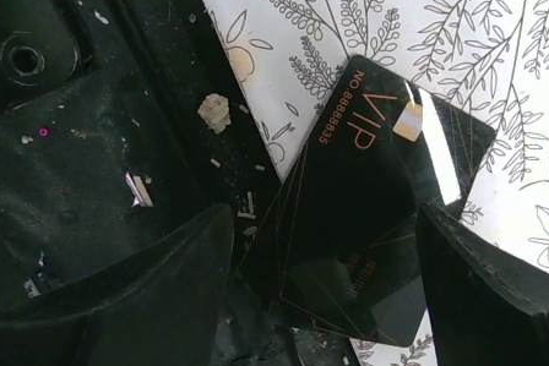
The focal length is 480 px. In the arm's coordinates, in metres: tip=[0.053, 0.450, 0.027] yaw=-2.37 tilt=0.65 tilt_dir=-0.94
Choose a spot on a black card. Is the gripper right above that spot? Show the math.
Black card: pixel (331, 258)
Where the gripper would land: (320, 208)
Offset right in the picture ~ 0.003 m
Offset up in the picture ~ -0.018 m
Picture right, in the arm's axes = (cos(yaw), sin(yaw)) = (cos(-2.37), sin(-2.37)) = (-0.717, -0.697)
Picture up, in the arm's axes = (-sin(yaw), cos(yaw)) = (0.697, -0.717)
Move = offset right * picture right + offset up * picture up = 0.003 * (-0.717, -0.697) + (-0.018) * (0.697, -0.717) = (-0.015, 0.011) m
New position = tip + move = (0.053, 0.450) + (-0.015, 0.011) = (0.038, 0.461) m
Distance to move = sqrt((-0.015)**2 + 0.011**2) = 0.019 m
Lined up (within 0.02 m)? 0.019 < 0.02, so yes
